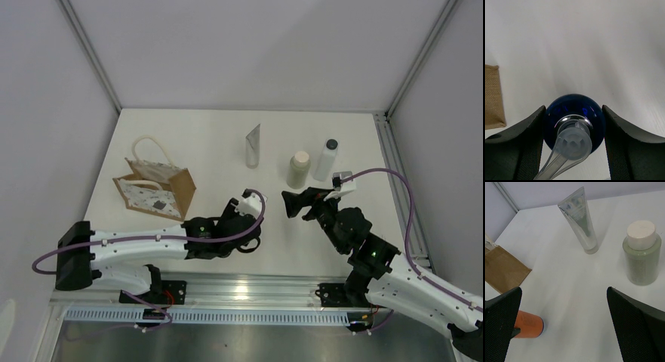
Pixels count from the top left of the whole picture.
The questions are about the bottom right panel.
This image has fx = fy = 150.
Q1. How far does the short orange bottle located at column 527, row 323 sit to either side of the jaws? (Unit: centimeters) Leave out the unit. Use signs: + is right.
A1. -8.4

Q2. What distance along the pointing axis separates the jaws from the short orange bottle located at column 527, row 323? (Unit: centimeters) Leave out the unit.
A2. 3.6

